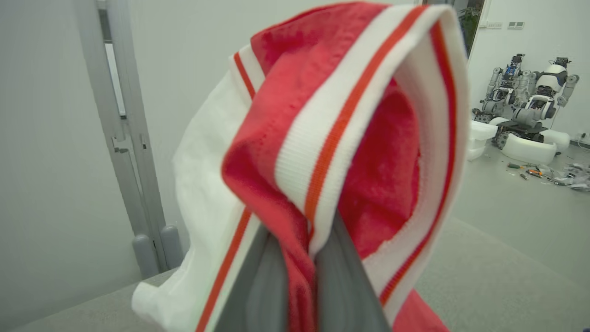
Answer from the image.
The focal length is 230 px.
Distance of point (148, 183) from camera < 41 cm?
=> no
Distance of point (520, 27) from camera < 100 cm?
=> no
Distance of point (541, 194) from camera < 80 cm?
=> no
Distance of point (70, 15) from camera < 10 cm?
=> no
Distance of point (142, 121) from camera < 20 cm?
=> no
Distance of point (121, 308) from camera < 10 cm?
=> no
